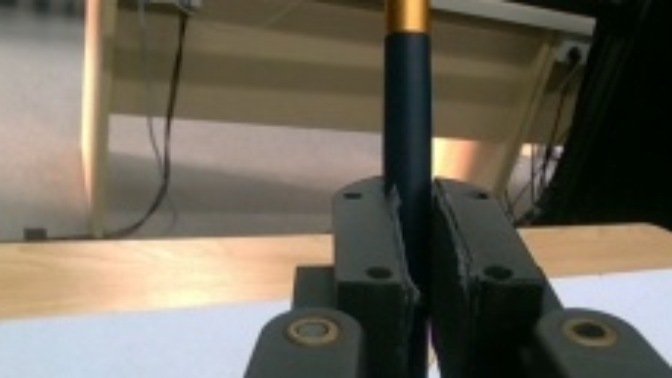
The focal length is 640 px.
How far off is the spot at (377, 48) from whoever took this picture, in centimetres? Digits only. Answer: 157.7
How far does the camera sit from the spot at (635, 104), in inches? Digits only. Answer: 53.7
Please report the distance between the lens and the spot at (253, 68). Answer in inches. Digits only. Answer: 59.0
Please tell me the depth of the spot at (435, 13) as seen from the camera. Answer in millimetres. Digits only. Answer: 1578
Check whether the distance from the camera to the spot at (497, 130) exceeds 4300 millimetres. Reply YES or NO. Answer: NO.
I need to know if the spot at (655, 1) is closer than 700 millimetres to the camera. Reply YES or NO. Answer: NO.
